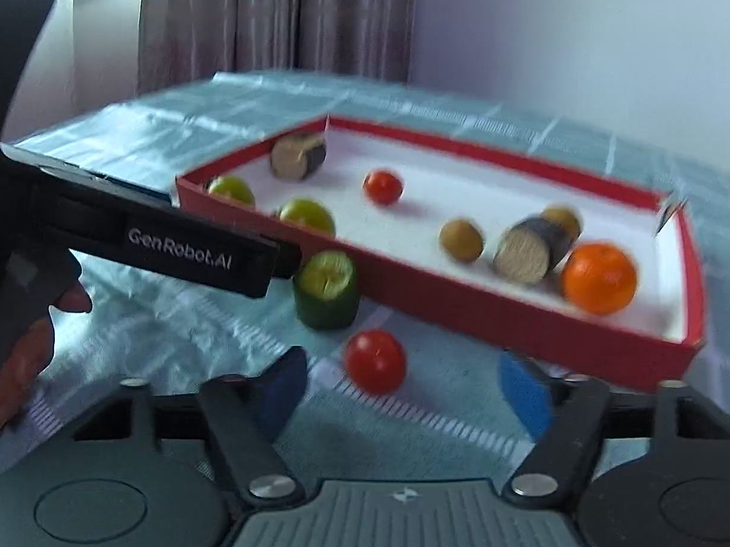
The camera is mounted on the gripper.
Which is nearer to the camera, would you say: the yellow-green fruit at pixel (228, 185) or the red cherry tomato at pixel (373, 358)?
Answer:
the red cherry tomato
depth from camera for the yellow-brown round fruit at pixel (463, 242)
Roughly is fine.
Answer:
258 mm
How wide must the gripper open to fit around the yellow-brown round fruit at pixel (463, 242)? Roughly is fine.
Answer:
28 mm
